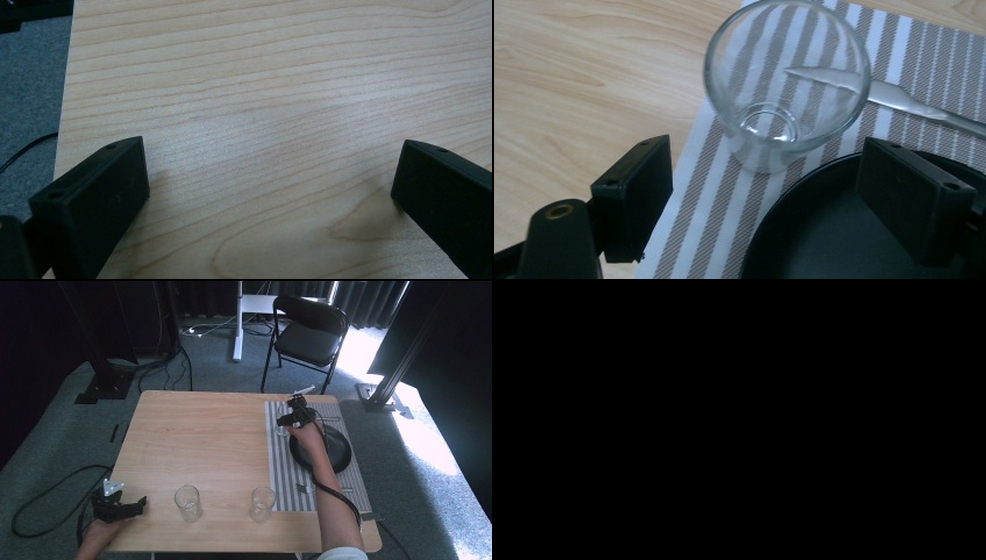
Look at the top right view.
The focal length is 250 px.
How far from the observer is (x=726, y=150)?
199 millimetres

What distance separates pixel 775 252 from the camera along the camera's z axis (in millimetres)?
167

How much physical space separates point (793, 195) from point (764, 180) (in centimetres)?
3.2

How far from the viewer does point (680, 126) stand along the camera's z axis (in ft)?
0.68

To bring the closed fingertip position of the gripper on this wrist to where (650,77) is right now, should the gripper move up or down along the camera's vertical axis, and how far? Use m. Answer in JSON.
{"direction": "up", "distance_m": 0.060}

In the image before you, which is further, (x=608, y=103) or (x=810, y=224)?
(x=608, y=103)

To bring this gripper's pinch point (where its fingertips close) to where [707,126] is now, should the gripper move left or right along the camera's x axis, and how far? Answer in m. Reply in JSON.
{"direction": "left", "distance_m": 0.034}

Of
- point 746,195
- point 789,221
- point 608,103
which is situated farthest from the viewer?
point 608,103

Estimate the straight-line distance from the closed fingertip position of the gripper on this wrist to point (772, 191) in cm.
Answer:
8.6

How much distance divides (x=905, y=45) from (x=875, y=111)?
0.229ft

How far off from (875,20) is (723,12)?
0.14 meters

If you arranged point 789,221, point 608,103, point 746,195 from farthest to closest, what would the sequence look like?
point 608,103 → point 746,195 → point 789,221

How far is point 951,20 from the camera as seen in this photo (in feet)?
0.73

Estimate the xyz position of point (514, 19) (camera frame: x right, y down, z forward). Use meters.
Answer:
(-0.213, -0.113, 0.237)

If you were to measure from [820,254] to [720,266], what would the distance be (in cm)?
7.0

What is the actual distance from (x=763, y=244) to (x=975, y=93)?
0.21 meters

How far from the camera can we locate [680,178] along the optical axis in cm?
19.5

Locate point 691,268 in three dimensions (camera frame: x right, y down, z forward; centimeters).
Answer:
(-3.4, 9.1, 17.9)

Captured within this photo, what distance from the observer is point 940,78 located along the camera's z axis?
0.21m

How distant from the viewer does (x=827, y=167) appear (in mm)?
168

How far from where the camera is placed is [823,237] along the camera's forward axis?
0.17 metres

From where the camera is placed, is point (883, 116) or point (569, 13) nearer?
point (883, 116)

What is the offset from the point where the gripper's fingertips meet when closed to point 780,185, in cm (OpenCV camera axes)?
(2.2, 2.8, 7.9)

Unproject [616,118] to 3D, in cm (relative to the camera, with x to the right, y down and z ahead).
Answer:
(-10.3, -1.8, 20.9)

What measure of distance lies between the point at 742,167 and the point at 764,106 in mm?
54

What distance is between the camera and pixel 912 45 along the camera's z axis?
0.712ft

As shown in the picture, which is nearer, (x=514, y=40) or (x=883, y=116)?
(x=883, y=116)
